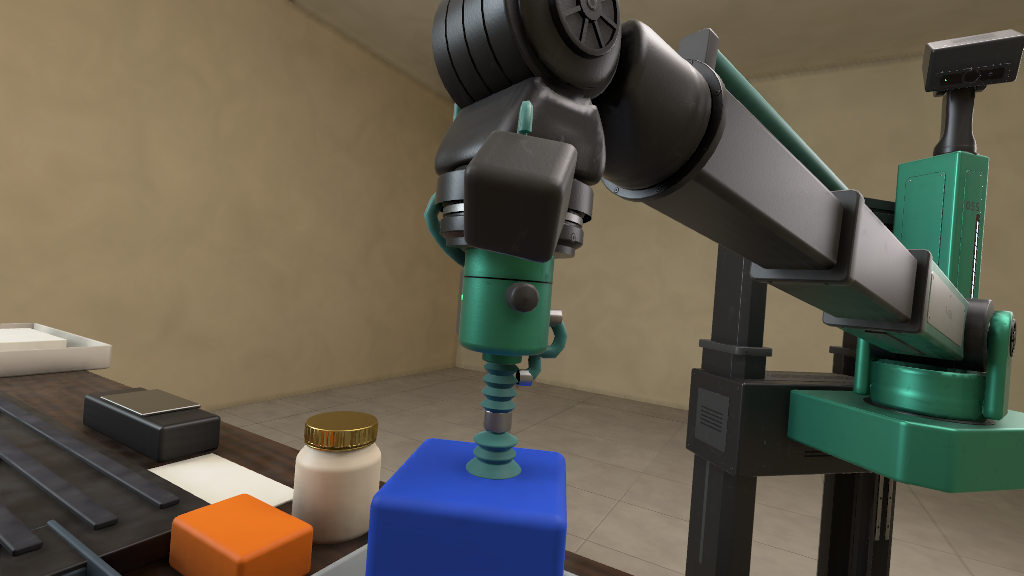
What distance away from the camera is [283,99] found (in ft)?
11.530

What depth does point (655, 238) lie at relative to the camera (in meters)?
4.505

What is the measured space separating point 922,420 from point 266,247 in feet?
12.214

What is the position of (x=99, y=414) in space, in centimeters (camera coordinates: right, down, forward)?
(-55.0, 16.9, 62.7)

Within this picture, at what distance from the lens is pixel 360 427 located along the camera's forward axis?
428mm

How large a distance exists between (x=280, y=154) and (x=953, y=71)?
3735 mm

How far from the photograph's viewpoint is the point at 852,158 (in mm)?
3758

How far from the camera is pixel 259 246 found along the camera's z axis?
3430mm

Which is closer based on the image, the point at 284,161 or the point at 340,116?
the point at 284,161

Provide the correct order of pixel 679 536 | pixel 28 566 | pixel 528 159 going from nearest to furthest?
pixel 528 159 → pixel 28 566 → pixel 679 536

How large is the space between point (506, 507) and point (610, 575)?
29.0cm

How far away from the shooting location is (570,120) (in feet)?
0.615

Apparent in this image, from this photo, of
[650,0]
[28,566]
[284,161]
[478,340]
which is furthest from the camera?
[284,161]

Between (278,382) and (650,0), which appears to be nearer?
(650,0)

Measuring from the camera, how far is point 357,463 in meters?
0.420

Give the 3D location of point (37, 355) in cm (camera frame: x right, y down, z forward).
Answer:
(-90.6, 12.9, 89.8)

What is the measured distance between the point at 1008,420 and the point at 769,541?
1.580 metres

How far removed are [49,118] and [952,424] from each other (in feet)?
11.951

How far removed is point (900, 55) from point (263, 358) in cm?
535.8

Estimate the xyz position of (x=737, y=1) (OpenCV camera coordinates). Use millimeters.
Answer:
(1492, -1896, 3111)

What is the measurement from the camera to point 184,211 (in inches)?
117.69

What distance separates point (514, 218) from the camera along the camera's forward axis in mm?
112

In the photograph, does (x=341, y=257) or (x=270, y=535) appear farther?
(x=341, y=257)
